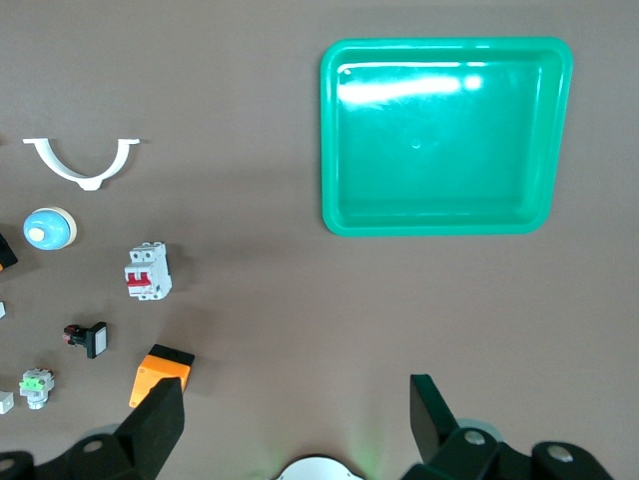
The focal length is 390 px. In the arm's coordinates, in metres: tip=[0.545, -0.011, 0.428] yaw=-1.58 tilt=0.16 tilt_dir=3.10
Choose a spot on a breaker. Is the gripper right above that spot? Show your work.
Breaker: at (147, 275)
Where the gripper would land: (313, 201)
Offset right in the image ≈ -0.233 m
Offset up in the image ≈ -0.090 m
Image right, in the arm's axes = (cos(yaw), sin(yaw)) = (cos(-1.58), sin(-1.58)) = (-0.009, -1.000)
Image up, in the arm's axes = (-sin(yaw), cos(yaw)) = (1.000, -0.009)
Move = offset right × image right + offset up × image up = -0.233 × (-0.009, -1.000) + (-0.090) × (1.000, -0.009) = (-0.088, 0.234) m
Goal = tip + move = (0.545, -0.011) + (-0.088, 0.234) = (0.457, 0.223) m
Length of the move = √((-0.088)² + 0.234²) = 0.250 m
Lined up (within 0.02 m)? 0.250 ≥ 0.02, so no
